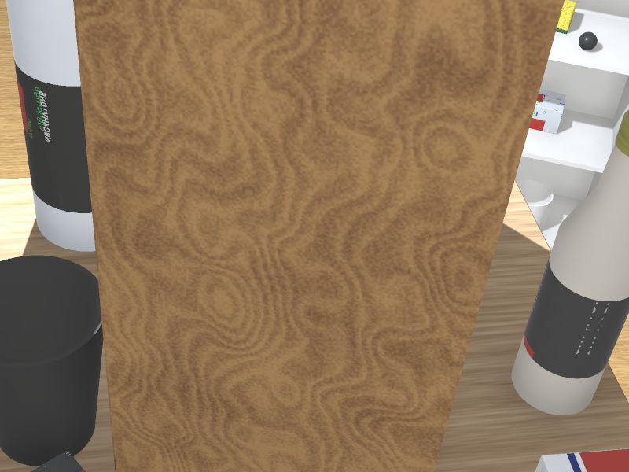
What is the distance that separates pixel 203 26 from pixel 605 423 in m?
0.456

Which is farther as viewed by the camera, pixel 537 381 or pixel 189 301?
pixel 537 381

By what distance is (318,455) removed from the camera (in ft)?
1.721

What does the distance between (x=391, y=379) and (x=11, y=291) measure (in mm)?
273

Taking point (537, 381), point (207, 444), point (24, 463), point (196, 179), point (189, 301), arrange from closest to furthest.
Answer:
point (196, 179) → point (189, 301) → point (207, 444) → point (24, 463) → point (537, 381)

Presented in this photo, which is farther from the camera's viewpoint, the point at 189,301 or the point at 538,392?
the point at 538,392

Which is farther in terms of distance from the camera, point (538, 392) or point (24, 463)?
point (538, 392)

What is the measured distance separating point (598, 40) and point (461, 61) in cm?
151.8

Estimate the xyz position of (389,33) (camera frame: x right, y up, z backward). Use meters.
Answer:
(0.027, 0.073, -0.354)

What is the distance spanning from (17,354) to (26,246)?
154 millimetres

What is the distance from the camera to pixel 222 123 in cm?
40.1

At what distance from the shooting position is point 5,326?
0.629 metres

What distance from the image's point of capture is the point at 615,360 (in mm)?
1782

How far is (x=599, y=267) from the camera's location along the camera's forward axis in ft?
1.983

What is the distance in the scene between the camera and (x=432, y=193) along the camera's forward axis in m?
0.394

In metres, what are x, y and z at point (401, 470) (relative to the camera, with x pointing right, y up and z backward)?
(0.045, -0.122, -0.513)

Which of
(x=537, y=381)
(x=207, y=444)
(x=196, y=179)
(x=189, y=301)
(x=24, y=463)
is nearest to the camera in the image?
(x=196, y=179)

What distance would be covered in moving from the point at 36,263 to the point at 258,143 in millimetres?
264

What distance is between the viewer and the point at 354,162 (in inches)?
15.55

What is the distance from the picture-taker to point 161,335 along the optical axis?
1.632 ft

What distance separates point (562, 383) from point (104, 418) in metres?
0.312

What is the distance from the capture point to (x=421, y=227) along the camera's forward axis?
1.333 ft

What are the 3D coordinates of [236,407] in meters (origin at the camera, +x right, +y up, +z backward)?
(-0.041, -0.090, -0.518)
